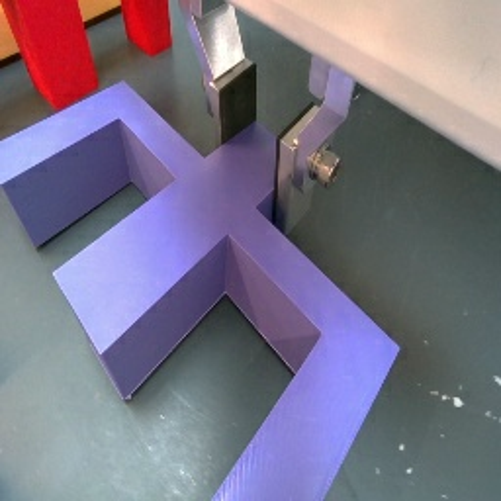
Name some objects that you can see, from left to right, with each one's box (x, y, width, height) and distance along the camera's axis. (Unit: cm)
red block: [0, 0, 98, 108], 16.9 cm
red block: [121, 0, 51, 55], 21.0 cm

